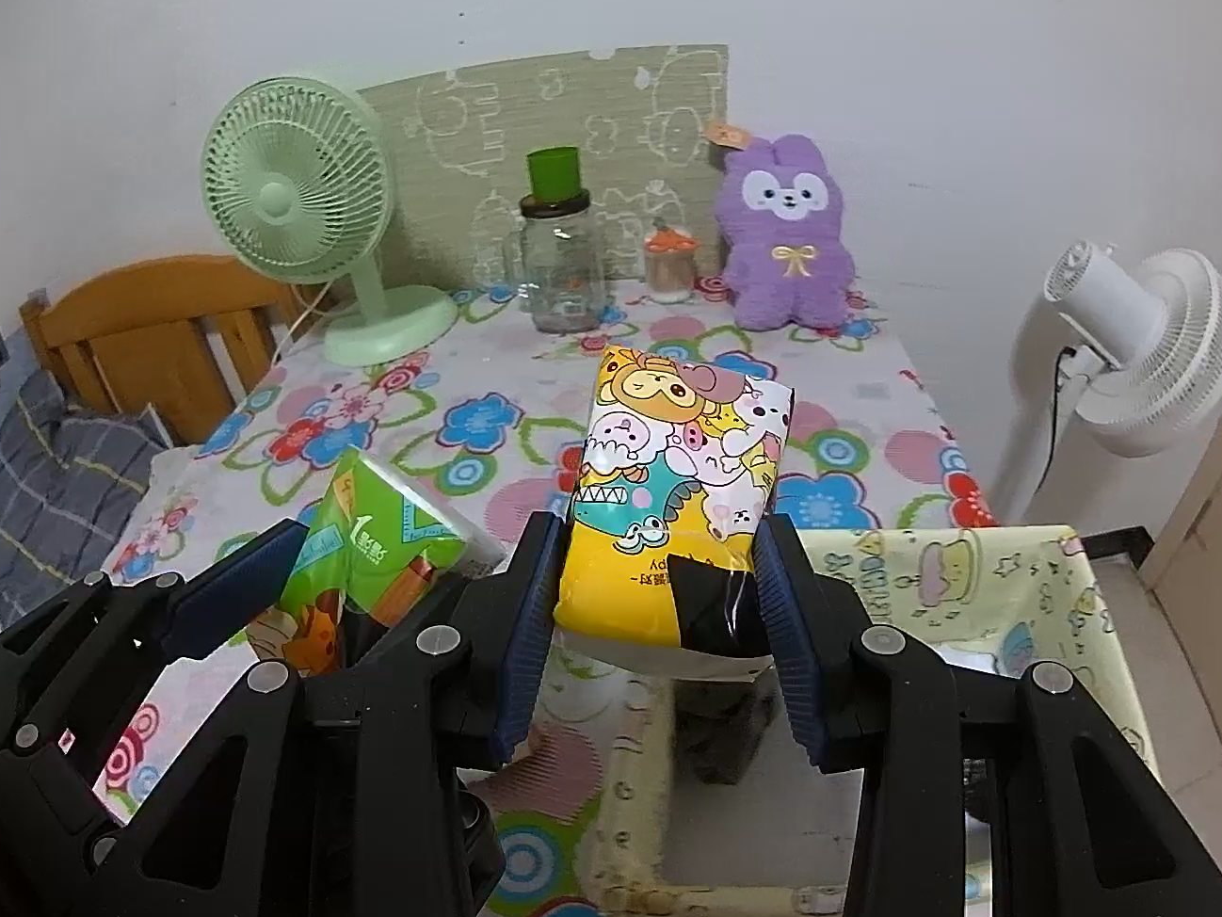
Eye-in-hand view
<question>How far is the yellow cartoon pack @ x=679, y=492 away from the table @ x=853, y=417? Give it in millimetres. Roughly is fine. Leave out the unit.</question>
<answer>368</answer>
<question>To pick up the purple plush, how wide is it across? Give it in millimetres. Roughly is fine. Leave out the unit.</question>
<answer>127</answer>
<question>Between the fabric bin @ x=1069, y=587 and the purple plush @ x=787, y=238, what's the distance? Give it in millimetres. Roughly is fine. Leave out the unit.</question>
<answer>428</answer>
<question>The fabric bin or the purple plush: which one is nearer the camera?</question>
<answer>fabric bin</answer>
